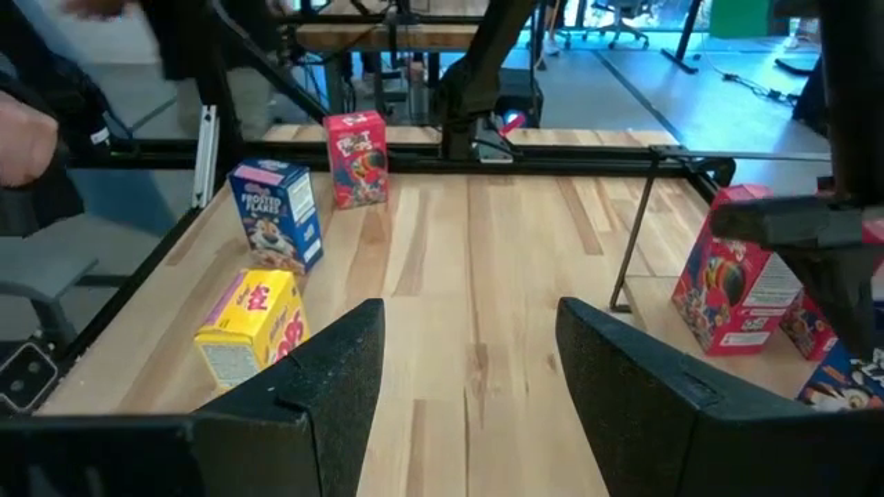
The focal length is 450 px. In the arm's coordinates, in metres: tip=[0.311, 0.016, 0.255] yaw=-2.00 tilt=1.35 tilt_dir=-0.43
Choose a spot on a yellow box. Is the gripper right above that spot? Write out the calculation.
Yellow box: at (253, 330)
Spot straight below the gripper: below the image
Error right in the image ≈ -0.132 m
Error up in the image ≈ 0.130 m
Image right, in the arm's axes = (cos(yaw), sin(yaw)) = (cos(-2.00), sin(-2.00)) = (-0.416, -0.909)
Image up, in the arm's axes = (-sin(yaw), cos(yaw)) = (0.909, -0.416)
Move = error right · image right + error up · image up = -0.132 · (-0.416, -0.909) + 0.130 · (0.909, -0.416) = (0.173, 0.066) m
Target = tip + move = (0.311, 0.016) + (0.173, 0.066) = (0.484, 0.082) m
Distance to move = √(0.173² + 0.066²) = 0.185 m
Lined up (within 0.02 m)? 0.185 ≥ 0.02, so no
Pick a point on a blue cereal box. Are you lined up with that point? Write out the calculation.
Blue cereal box: at (271, 187)
Spot straight below the gripper: below the image
Error right in the image ≈ -0.184 m
Error up in the image ≈ 0.329 m
Image right, in the arm's axes = (cos(yaw), sin(yaw)) = (cos(-2.00), sin(-2.00)) = (-0.416, -0.909)
Image up, in the arm's axes = (-sin(yaw), cos(yaw)) = (0.909, -0.416)
Move = error right · image right + error up · image up = -0.184 · (-0.416, -0.909) + 0.329 · (0.909, -0.416) = (0.376, 0.030) m
Target = tip + move = (0.311, 0.016) + (0.376, 0.030) = (0.687, 0.046) m
Distance to move = √(0.376² + 0.030²) = 0.377 m
Lined up (within 0.02 m)? 0.377 ≥ 0.02, so no
